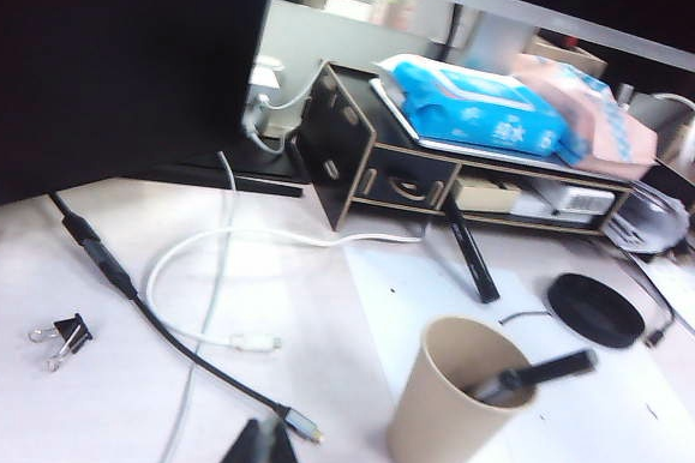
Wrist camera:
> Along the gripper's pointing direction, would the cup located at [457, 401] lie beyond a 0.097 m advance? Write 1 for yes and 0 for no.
1
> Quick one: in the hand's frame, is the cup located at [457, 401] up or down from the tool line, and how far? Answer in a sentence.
Shift 0.160 m down.
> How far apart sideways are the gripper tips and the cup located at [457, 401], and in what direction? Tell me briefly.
For the cup located at [457, 401]: 0.085 m right.
